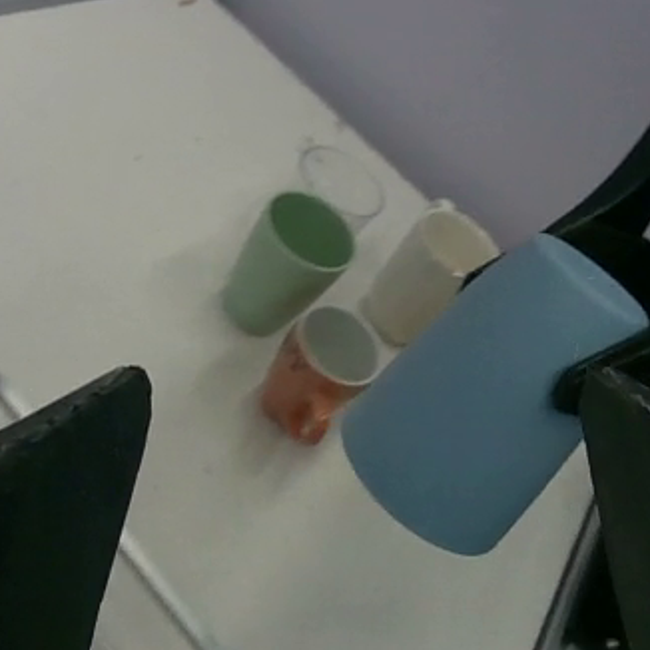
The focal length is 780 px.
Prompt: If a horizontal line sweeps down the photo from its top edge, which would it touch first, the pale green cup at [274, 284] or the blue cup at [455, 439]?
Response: The pale green cup

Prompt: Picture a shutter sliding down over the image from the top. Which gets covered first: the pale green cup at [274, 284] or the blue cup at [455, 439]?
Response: The pale green cup

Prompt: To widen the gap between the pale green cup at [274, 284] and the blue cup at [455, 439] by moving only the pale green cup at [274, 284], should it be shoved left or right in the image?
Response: Left

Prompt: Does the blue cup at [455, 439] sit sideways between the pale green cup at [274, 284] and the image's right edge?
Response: Yes

